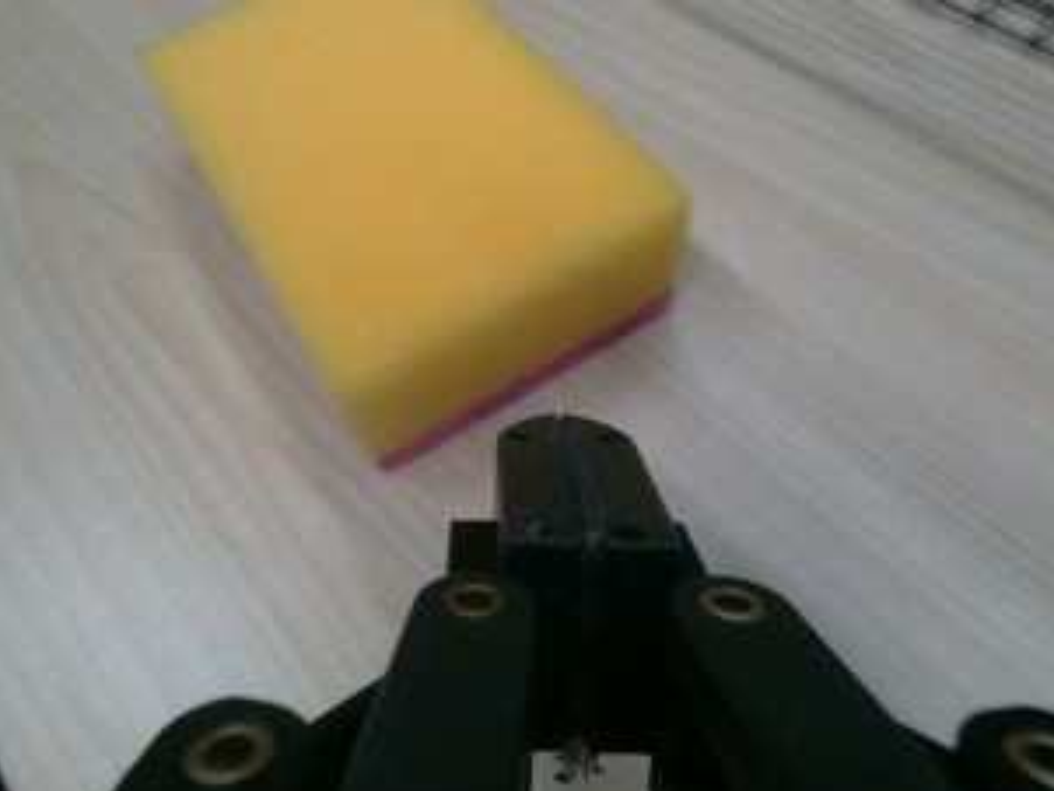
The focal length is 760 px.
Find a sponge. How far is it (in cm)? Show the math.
Pixel: (425, 194)
Endpoints: (261, 264), (565, 85)
Apparent span = √((565 - 261)² + (264 - 85)²) = 353 px
True span ≈ 6.6 cm
Distance from the camera = focal length × true span / apparent span = 760 × 6.6 / 353 = 14.2 cm
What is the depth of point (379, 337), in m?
0.12
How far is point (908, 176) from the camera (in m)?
0.16
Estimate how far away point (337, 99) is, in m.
0.15
